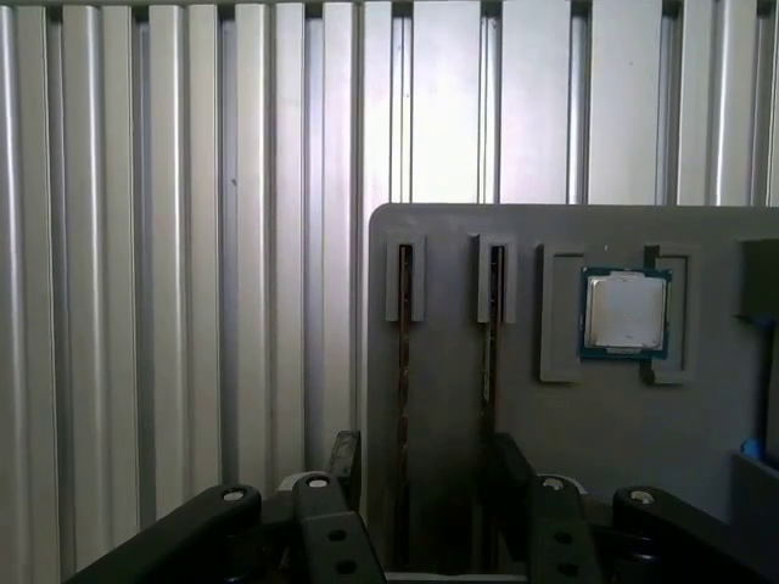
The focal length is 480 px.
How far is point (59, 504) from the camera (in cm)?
23.0
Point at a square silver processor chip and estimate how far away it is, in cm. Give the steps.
Location: (626, 301)
Endpoints: (623, 351), (627, 271)
Apparent span = √((627 - 623)² + (351 - 271)²) = 80 px
Actual span ≈ 3.3 cm
Depth = focal length · actual span / apparent span = 480 · 3.3 / 80 = 19.8 cm
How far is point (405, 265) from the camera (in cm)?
19.9
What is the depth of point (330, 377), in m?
0.221
